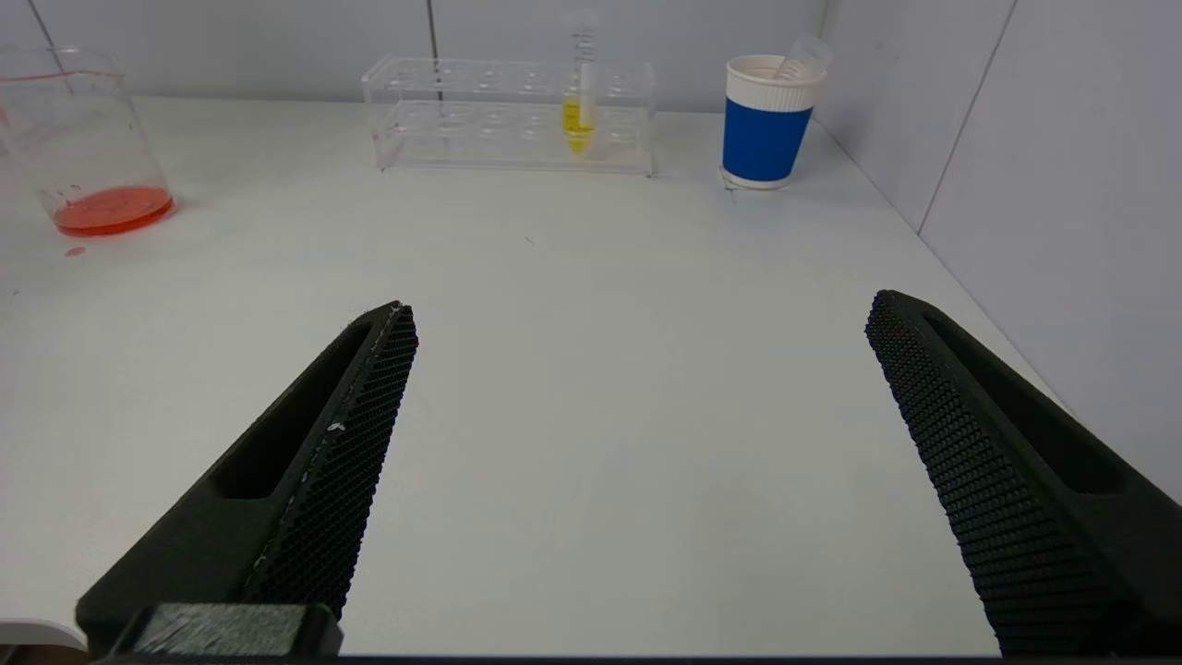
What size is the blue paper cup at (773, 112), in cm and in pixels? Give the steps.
True span ≈ 11.1 cm
Opposite edges: (770, 188), (776, 55)
Span in the image = √((776 − 770)² + (188 − 55)²) = 133 px
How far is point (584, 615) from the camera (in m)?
0.218
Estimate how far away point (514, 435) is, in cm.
28.4
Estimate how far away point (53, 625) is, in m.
0.207
